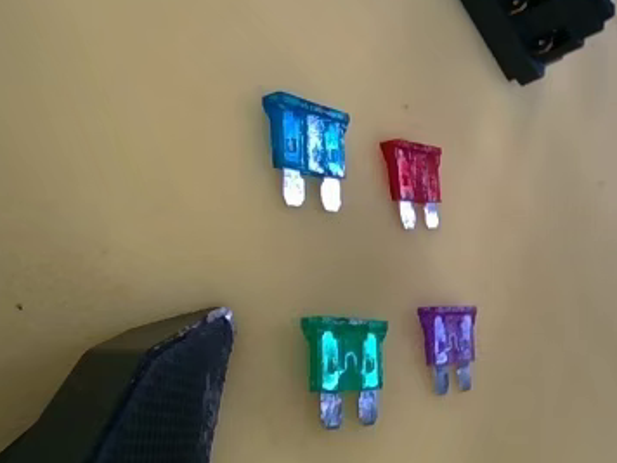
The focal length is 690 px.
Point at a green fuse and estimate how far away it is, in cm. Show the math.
Location: (344, 347)
Edge pixels: (338, 428), (345, 317)
Apparent span = √((345 - 338)² + (428 - 317)²) = 111 px
Real span ≈ 1.9 cm
Distance from the camera = focal length · real span / apparent span = 690 · 1.9 / 111 = 11.8 cm
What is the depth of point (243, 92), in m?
0.118
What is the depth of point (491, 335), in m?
0.167
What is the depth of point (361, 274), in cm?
13.3
